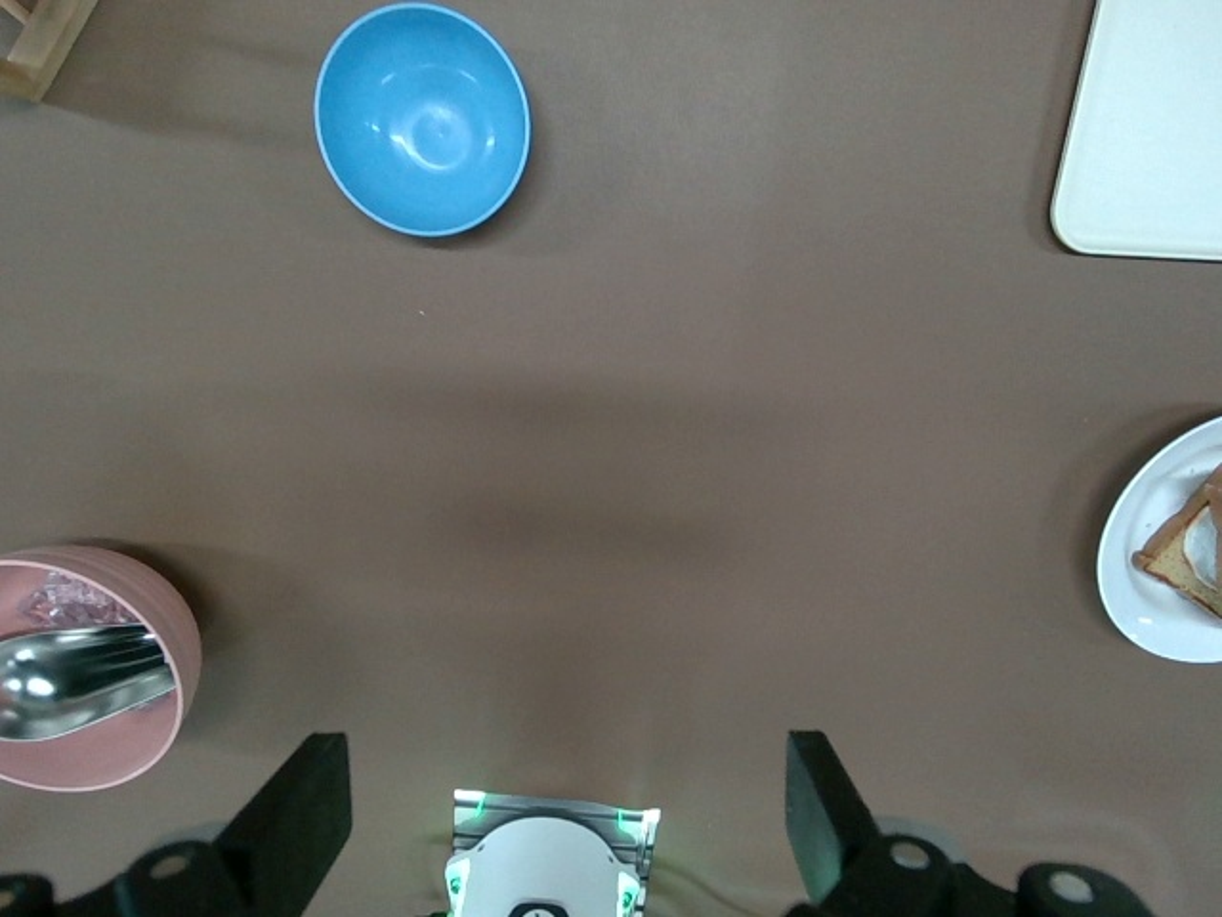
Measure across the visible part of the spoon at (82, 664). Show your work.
True size ≈ 7.8 cm
Endpoints: (79, 629), (88, 724)
Size in pixels = √((88 - 79)² + (724 - 629)²) = 95 px
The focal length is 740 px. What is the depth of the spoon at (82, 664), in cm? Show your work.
Distance from the camera = focal length × true size / size in pixels = 740 × 7.8 / 95 = 60.8 cm
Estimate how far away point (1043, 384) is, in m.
0.572
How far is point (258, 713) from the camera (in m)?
0.654
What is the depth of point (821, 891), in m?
0.116
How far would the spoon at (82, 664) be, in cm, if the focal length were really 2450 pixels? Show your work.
Distance from the camera = focal length × true size / size in pixels = 2450 × 7.8 / 95 = 201.2 cm
